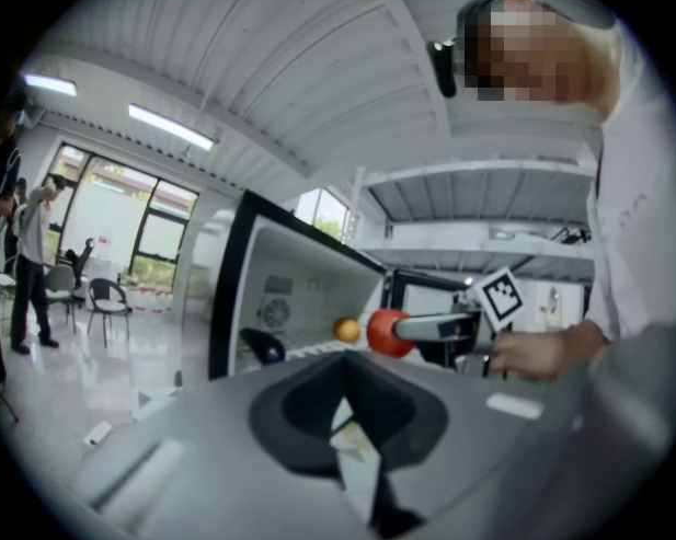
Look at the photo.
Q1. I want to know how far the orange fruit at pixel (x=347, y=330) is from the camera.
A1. Around 40 centimeters

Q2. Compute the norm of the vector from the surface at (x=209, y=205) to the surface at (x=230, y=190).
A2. Around 55 centimeters

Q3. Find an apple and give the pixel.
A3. (x=386, y=332)

